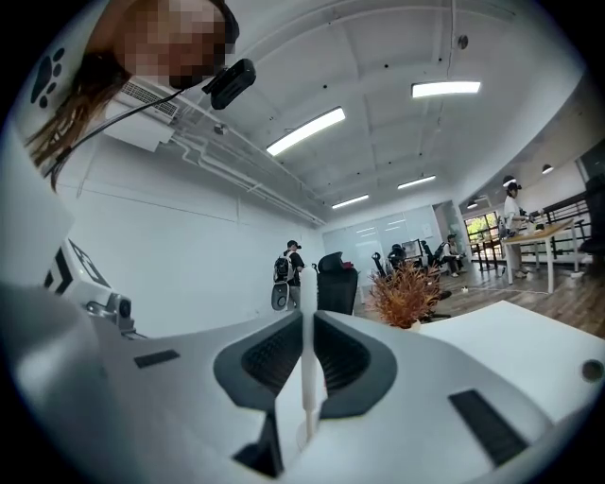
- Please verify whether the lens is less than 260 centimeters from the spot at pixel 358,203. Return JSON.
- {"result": false}
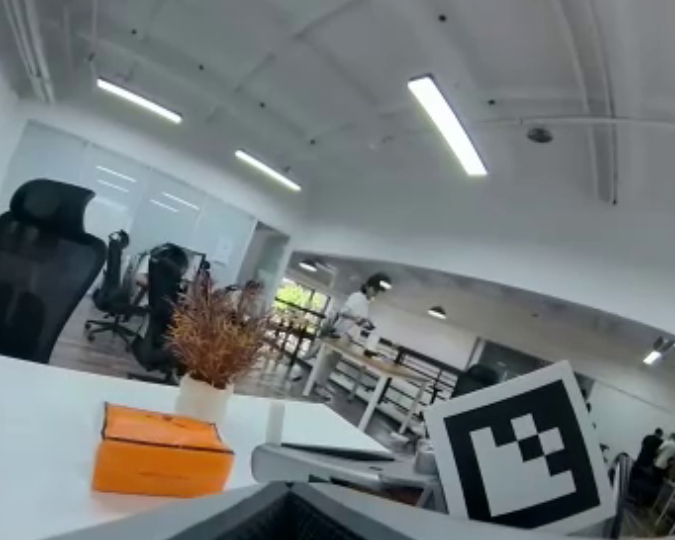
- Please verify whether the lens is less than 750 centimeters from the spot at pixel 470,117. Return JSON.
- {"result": true}
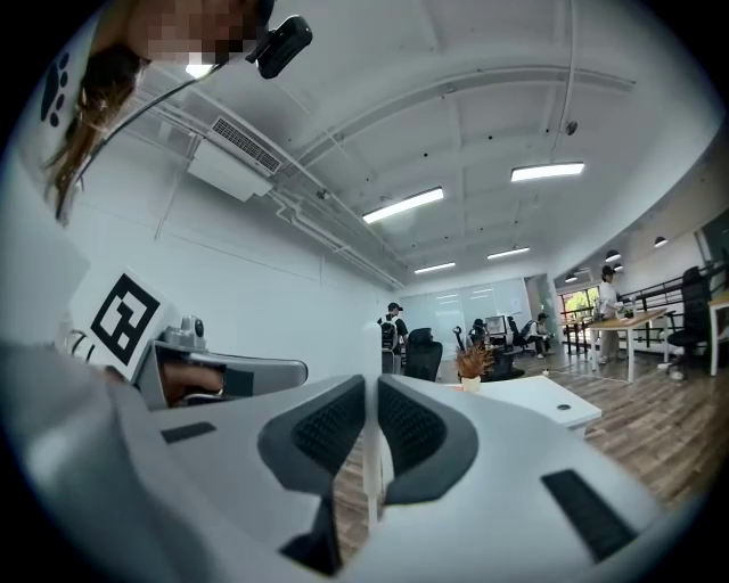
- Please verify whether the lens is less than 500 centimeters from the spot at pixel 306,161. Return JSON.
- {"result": true}
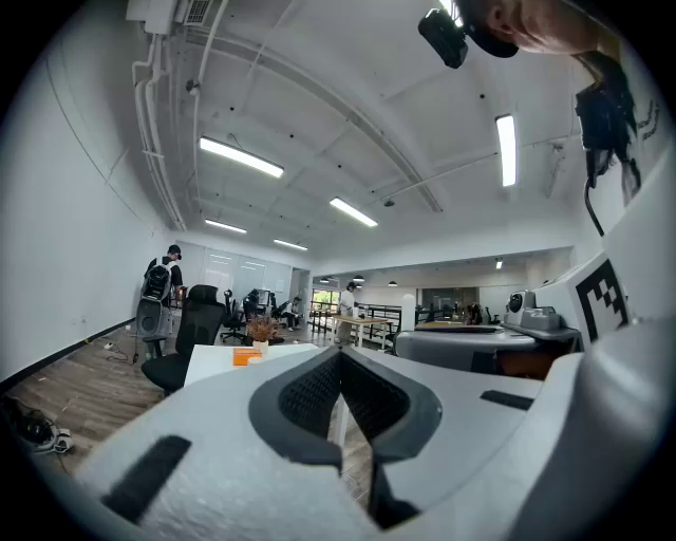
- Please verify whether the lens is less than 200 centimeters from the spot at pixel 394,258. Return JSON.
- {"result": false}
